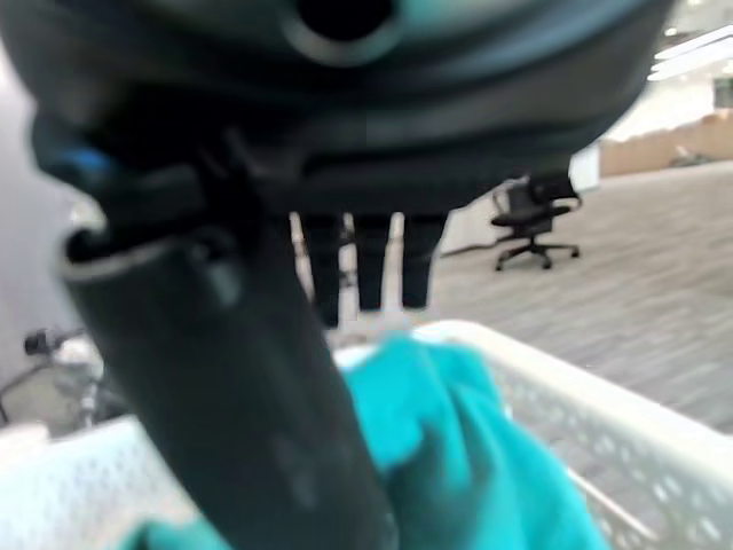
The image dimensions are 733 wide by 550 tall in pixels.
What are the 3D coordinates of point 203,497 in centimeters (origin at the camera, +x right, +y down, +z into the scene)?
(-3.3, 4.3, 7.1)

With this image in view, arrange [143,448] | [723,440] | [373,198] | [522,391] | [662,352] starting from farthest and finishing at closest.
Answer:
[662,352] > [143,448] > [522,391] > [723,440] > [373,198]

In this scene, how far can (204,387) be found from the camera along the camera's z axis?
6.3cm

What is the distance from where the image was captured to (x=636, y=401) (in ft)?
0.565

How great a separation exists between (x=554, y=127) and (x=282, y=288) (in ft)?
0.174

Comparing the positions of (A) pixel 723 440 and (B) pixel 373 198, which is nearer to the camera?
(B) pixel 373 198

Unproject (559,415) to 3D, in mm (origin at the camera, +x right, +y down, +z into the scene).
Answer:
(107, 71, 192)

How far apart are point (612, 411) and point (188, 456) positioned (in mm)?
186

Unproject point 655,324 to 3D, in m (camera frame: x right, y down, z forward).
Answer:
(1.075, 0.142, 1.283)

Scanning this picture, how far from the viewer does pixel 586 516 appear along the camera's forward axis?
14.8 cm

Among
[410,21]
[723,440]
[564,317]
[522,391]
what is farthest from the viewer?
[564,317]

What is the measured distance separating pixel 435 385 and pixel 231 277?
0.082 meters

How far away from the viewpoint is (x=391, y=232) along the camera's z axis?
93 millimetres

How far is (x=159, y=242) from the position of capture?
5.8cm

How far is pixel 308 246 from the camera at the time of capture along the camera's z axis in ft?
0.286

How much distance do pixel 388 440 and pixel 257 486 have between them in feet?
0.154

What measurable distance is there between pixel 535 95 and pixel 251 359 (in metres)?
0.062

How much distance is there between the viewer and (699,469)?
0.141m

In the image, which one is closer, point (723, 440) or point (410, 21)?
point (410, 21)

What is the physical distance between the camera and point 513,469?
12.8cm

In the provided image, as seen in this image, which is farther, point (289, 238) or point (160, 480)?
point (160, 480)

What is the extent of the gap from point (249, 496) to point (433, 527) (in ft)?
0.205

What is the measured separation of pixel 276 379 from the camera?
0.066 meters
